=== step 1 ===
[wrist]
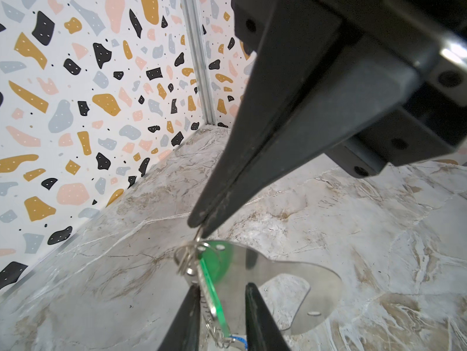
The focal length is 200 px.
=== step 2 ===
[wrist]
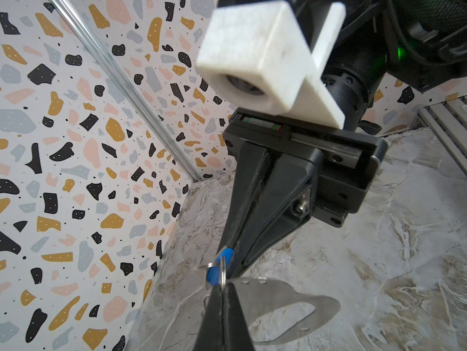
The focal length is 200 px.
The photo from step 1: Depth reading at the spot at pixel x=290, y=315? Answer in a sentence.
From where the picture was taken, the spot at pixel x=290, y=315 is about 26.8cm away.
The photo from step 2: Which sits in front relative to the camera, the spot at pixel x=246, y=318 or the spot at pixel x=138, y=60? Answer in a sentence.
Comparing the spot at pixel x=246, y=318 with the spot at pixel x=138, y=60, the nearer to the camera is the spot at pixel x=246, y=318.
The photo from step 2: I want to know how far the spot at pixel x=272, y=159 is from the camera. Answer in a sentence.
Measured from the camera, the spot at pixel x=272, y=159 is 13.3cm away.
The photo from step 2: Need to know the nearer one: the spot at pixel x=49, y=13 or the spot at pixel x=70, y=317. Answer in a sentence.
Looking at the spot at pixel x=49, y=13 and the spot at pixel x=70, y=317, the camera sits closer to the spot at pixel x=70, y=317.
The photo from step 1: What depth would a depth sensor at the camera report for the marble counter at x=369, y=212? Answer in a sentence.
The distance from the camera to the marble counter at x=369, y=212 is 38.0cm.
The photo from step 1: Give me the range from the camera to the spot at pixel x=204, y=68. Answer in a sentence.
Seen from the camera, the spot at pixel x=204, y=68 lies at a depth of 66.9cm.
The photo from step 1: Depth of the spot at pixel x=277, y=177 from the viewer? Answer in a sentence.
The z-distance from the camera to the spot at pixel x=277, y=177 is 6.8cm.
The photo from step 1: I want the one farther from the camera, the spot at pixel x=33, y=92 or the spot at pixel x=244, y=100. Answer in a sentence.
Depth comparison of the spot at pixel x=33, y=92 and the spot at pixel x=244, y=100: the farther is the spot at pixel x=33, y=92.
